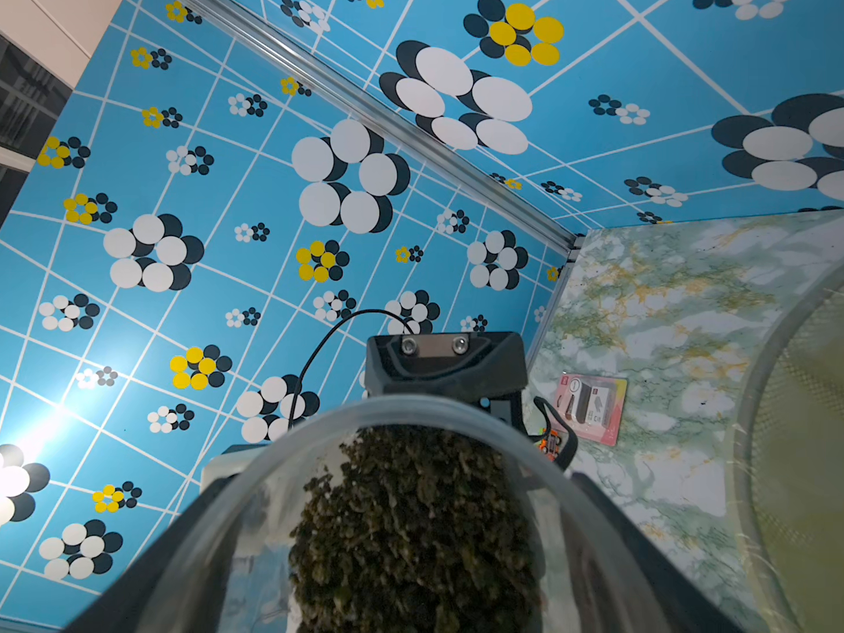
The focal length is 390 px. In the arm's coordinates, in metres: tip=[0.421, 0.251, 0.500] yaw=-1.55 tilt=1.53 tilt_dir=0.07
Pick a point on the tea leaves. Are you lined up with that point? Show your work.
Tea leaves: pixel (405, 540)
Going straight down, the gripper lands at: (384, 499)
Offset right in the image ≈ -0.002 m
Offset up in the image ≈ -0.006 m
Image right, in the arm's axes = (cos(yaw), sin(yaw)) = (cos(-1.55), sin(-1.55)) = (0.021, -1.000)
Image up, in the arm's axes = (-sin(yaw), cos(yaw)) = (1.000, 0.021)
Move = offset right × image right + offset up × image up = -0.002 × (0.021, -1.000) + (-0.006) × (1.000, 0.021) = (-0.006, 0.002) m
Target = tip + move = (0.421, 0.251) + (-0.006, 0.002) = (0.415, 0.253) m
Distance to move = √((-0.006)² + 0.002²) = 0.006 m
Lined up (within 0.02 m)? 0.006 < 0.02, so yes
